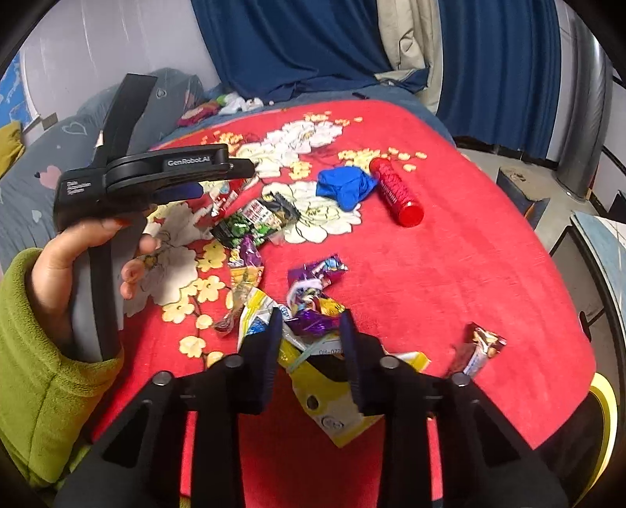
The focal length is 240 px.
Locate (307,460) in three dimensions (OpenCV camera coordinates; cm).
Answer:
(-0.3, 12.3, 10.3)

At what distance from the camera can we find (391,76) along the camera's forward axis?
110.4cm

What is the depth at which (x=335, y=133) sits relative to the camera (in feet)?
1.276

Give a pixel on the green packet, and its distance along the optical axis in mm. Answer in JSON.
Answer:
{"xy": [251, 223], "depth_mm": 224}

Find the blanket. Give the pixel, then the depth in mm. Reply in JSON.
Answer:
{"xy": [450, 274], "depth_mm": 178}

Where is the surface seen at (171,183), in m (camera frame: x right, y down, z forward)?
(-0.094, -0.047, 0.135)

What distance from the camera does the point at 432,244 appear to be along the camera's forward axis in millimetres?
203

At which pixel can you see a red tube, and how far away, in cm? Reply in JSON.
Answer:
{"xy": [396, 192], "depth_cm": 22.1}

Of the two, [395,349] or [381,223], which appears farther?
[381,223]

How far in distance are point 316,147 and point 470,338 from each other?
1.109ft

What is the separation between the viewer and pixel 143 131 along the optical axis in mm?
1001

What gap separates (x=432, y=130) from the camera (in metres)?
0.377

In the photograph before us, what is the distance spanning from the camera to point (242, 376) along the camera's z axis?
74 mm

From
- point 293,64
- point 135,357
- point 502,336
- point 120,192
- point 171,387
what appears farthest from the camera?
point 293,64

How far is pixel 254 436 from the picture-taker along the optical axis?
0.115 meters

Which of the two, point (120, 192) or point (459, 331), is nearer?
point (120, 192)

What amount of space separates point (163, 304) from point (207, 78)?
189.7 cm

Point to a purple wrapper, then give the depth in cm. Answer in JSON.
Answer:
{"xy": [313, 323], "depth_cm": 12.5}

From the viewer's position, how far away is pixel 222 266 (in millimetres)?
213

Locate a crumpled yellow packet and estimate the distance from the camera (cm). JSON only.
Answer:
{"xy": [333, 395], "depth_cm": 11.3}

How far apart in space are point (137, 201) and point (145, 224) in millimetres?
28

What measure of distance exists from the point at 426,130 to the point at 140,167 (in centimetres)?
44.7
